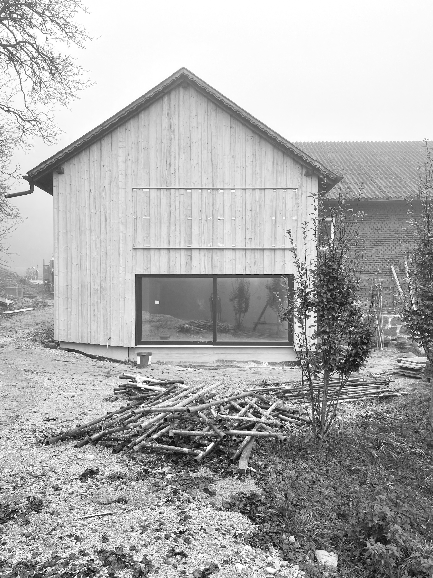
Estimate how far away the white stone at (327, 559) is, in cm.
380.1
